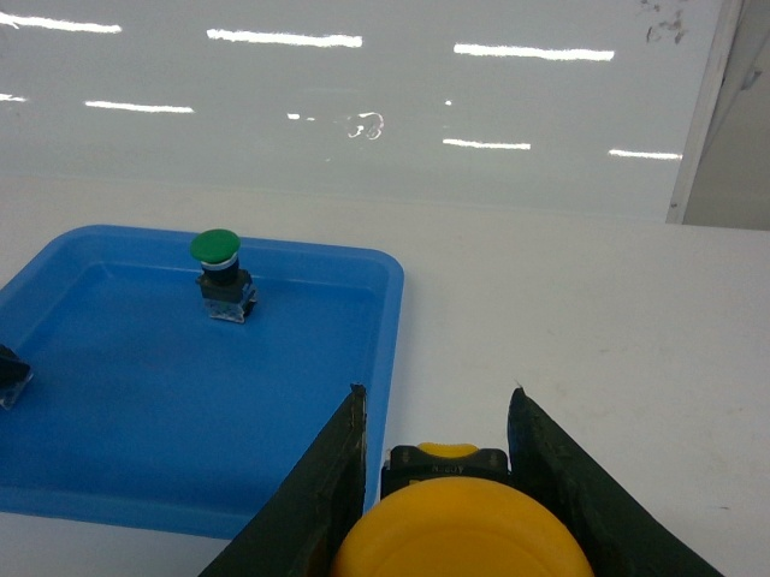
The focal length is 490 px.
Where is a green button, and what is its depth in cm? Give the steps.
Position in the image: (214, 245)
Edges: (190, 245), (240, 245)
Apparent span = 240 - 190 = 50 px
Actual span: about 3.9 cm
Depth = focal length * actual span / apparent span = 490 * 3.9 / 50 = 38.2 cm
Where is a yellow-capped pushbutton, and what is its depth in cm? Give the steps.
Position in the image: (450, 525)
Edges: (354, 527), (564, 527)
Apparent span = 564 - 354 = 210 px
Actual span: about 3.0 cm
Depth = focal length * actual span / apparent span = 490 * 3.0 / 210 = 7.0 cm
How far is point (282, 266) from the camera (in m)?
0.46
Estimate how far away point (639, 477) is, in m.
0.34
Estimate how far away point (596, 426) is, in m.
0.37
